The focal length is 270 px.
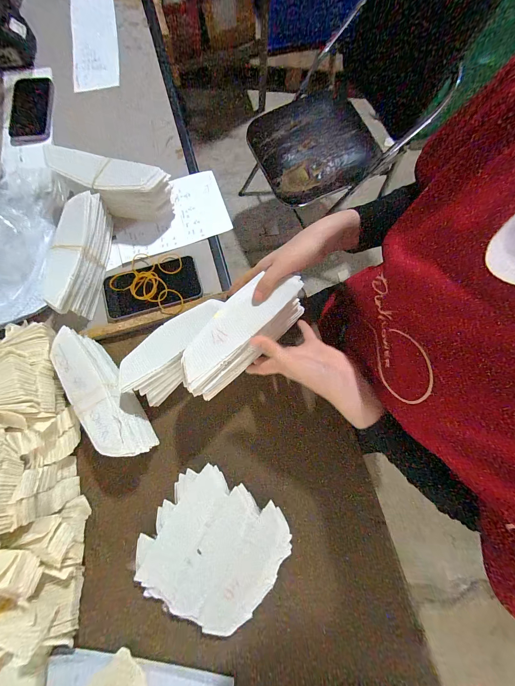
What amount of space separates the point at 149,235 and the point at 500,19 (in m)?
1.376

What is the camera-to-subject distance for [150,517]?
0.403m

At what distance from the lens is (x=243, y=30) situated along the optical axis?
3.356 feet

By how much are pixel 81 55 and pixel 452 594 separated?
1.795 meters

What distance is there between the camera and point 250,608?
0.382 m

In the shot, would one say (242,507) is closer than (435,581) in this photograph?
Yes

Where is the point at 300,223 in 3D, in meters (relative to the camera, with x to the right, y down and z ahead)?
(0.196, -0.561, 1.209)

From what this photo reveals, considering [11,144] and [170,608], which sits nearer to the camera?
[170,608]

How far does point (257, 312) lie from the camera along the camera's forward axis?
1.097ft

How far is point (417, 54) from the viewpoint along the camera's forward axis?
0.931 m

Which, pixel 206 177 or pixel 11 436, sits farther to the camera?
pixel 206 177

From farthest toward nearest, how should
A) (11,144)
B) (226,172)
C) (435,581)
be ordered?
(226,172)
(435,581)
(11,144)

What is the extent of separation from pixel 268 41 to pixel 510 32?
0.935m

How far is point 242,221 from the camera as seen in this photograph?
47.12 inches

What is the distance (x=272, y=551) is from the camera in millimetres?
389

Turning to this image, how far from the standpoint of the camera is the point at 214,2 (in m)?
0.889

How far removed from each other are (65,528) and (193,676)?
0.840 ft

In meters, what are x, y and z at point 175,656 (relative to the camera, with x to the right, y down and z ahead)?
(-0.112, 0.421, 0.388)

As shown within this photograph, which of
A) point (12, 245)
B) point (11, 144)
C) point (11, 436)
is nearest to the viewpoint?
point (11, 436)

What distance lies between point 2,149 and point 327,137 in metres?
0.874

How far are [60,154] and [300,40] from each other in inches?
60.14

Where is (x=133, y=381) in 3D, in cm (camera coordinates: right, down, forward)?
(-16.7, 5.0, 35.8)

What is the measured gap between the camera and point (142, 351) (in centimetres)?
36.2
